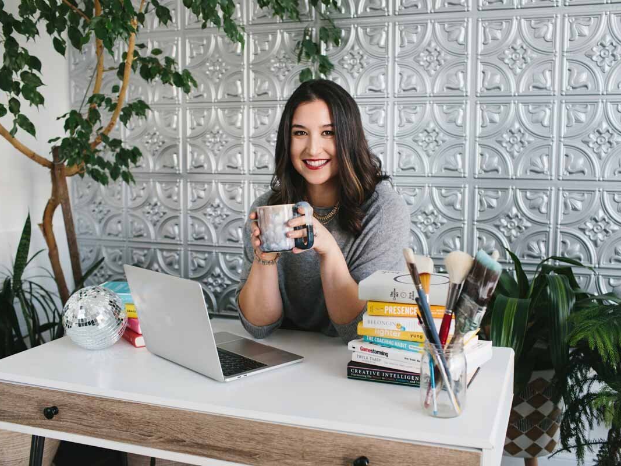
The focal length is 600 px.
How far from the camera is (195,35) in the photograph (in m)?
3.10

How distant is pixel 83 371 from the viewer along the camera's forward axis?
1.41 metres

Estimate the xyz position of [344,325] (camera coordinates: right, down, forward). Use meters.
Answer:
(0.09, 0.25, 1.60)

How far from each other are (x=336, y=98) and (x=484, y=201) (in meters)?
1.16

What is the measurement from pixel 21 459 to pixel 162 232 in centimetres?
133

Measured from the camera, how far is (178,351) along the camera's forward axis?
1.40 meters

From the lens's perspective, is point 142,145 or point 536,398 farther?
point 142,145

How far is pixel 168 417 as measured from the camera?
1.23m

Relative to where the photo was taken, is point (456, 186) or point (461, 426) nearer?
point (461, 426)

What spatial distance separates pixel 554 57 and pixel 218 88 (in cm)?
160

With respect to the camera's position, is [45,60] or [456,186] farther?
[45,60]

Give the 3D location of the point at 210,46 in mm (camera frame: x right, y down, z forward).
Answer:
(-504, -946, 3070)

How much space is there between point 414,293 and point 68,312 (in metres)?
0.89

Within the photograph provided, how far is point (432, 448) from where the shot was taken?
1032 mm

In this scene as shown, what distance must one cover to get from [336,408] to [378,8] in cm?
213

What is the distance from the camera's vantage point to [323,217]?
1.88m

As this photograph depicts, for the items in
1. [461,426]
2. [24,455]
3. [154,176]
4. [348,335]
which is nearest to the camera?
[461,426]

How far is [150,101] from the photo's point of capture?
323cm

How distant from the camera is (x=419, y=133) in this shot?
2769mm

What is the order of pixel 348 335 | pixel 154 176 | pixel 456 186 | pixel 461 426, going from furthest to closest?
pixel 154 176 > pixel 456 186 > pixel 348 335 > pixel 461 426

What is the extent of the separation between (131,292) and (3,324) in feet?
4.11

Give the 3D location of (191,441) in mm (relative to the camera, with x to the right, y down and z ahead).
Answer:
(-241, 420, 1222)

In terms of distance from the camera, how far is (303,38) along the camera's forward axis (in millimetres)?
2843
